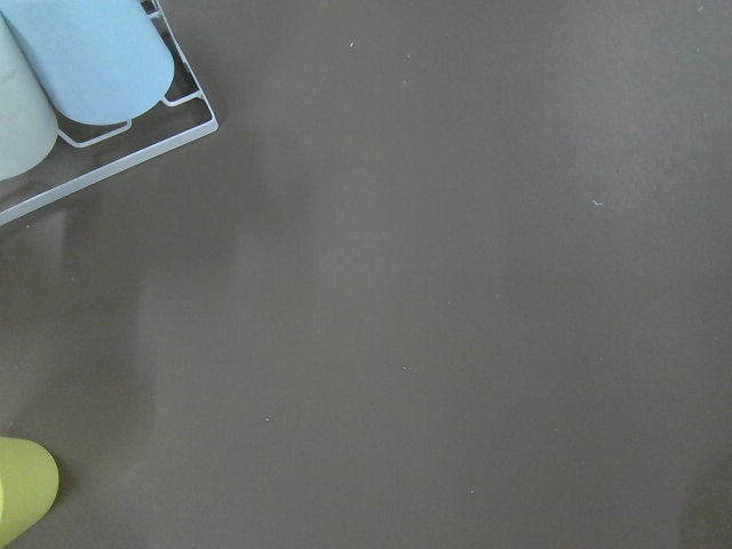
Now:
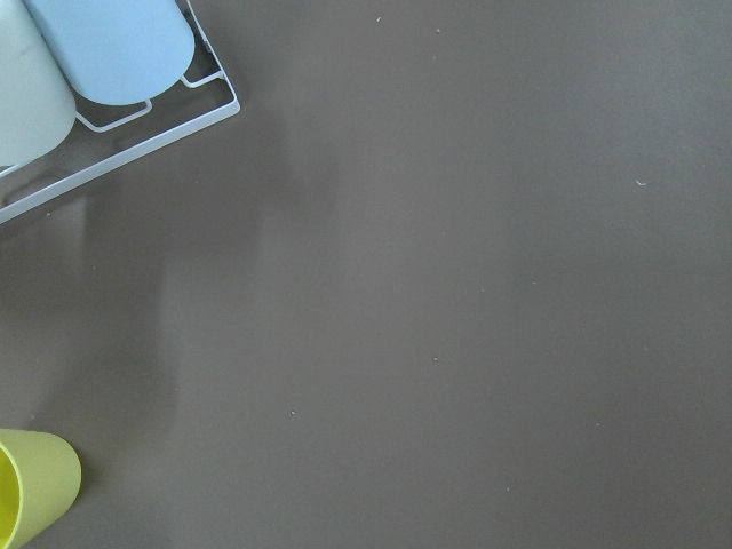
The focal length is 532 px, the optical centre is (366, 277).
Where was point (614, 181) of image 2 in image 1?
[572, 200]
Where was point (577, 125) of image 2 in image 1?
[538, 147]
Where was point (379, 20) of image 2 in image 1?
[352, 43]
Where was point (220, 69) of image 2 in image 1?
[198, 89]
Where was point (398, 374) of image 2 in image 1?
[368, 382]
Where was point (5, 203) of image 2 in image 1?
out of view
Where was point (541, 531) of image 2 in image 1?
[501, 531]
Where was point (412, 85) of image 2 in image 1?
[383, 106]
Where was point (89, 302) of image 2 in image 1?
[68, 312]
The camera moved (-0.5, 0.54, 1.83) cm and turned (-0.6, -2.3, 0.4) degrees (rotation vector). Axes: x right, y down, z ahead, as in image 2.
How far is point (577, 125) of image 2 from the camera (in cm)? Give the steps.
In image 1: (538, 147)
Lens distortion: small
With the camera's turn undone = (538, 147) rotated by (0.6, 2.3, -0.4) degrees = (561, 138)
Disparity in x = 561 - 577 = -16 px
Pixels from centre = 561 - 366 = 195 px
Depth = (focal length · move right - pixels from centre · move ahead) / disparity = (532 · (-0.5) - 195 · 1.83) / (-16) = (-266 - 356.85) / (-16) = -622.85 / (-16) = 38.9 cm
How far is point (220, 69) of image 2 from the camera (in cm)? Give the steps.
In image 1: (198, 89)
Lens distortion: small
With the camera's turn undone = (198, 89) rotated by (0.6, 2.3, -0.4) degrees = (219, 86)
Disparity in y = 86 - 69 = 17 px
Pixels from centre = 86 - 277 = -191 px
Depth = (focal length · move down - pixels from centre · move ahead) / disparity = (532 · 0.54 - (-191) · 1.83) / 17 = (287.28 - (-349.53)) / 17 = 636.81 / 17 = 37.5 cm
